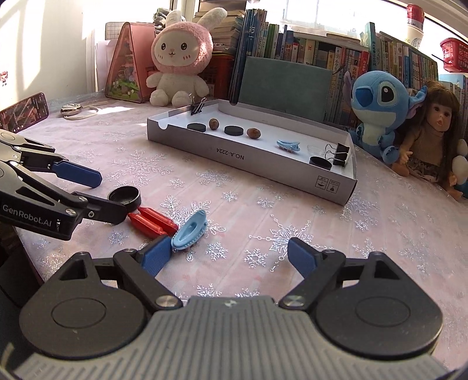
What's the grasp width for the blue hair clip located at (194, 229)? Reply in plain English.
The blue hair clip located at (194, 229): about 16 millimeters.
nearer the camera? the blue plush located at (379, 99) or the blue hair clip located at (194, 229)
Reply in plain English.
Closer: the blue hair clip
